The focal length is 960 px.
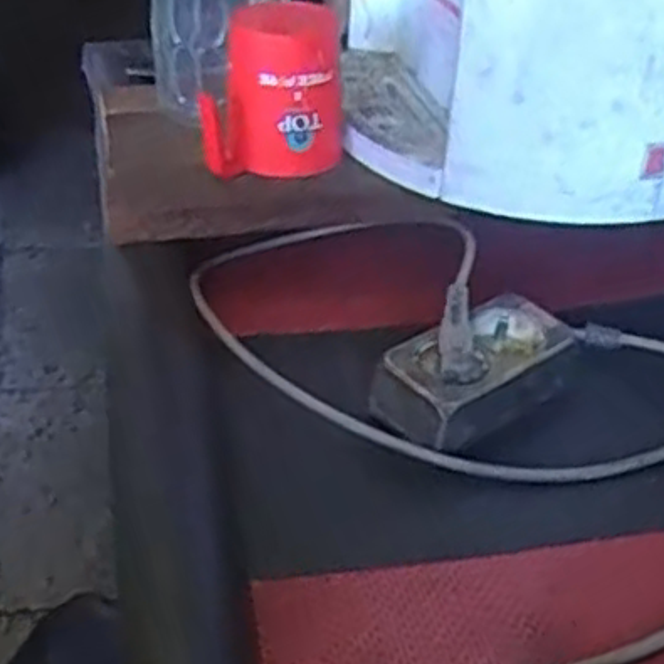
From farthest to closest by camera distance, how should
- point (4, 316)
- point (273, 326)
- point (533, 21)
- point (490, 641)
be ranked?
1. point (4, 316)
2. point (273, 326)
3. point (533, 21)
4. point (490, 641)

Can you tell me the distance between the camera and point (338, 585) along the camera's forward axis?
413mm

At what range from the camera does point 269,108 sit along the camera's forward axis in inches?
22.02

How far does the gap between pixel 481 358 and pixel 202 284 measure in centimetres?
17.3

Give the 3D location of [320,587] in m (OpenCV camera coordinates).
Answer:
(-0.005, 0.111, 0.412)

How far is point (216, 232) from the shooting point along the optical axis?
1.848 feet

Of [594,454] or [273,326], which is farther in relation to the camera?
[273,326]

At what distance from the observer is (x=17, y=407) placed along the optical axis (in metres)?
1.005

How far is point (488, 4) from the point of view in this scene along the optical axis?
0.493 m

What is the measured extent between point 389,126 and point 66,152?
88.2 cm

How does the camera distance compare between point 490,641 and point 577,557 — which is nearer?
point 490,641

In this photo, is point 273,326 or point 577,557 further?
point 273,326

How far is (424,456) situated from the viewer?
468 mm

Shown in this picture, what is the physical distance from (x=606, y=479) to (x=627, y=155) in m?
0.178

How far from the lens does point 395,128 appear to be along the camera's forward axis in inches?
23.15

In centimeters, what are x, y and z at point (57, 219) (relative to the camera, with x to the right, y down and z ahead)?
(-37.1, -15.2, 130.5)

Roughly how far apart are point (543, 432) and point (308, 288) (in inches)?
6.66

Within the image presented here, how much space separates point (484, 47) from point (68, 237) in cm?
88.2

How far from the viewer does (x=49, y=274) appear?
46.95 inches

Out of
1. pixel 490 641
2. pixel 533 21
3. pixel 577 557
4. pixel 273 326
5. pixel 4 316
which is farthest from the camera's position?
pixel 4 316

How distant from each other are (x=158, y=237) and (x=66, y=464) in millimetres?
451

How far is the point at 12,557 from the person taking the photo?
0.842 m

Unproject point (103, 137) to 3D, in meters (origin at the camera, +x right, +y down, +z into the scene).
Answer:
(-0.153, -0.130, 0.648)
